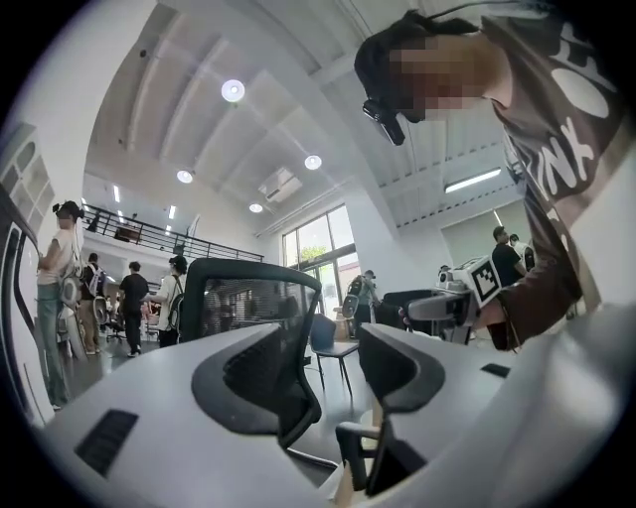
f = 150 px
Query: The black chair at (248, 297) to the spot at (260, 124), how far (meters)? Round it.
Result: Roughly 5.1 m
Query: In this picture, how far from the camera is the black chair at (248, 297) (meters)? Round it.
Result: Roughly 0.3 m
Query: Tell me the distance from the viewpoint to the spot at (260, 124). Measure in meters. Round it.
Result: Roughly 3.4 m
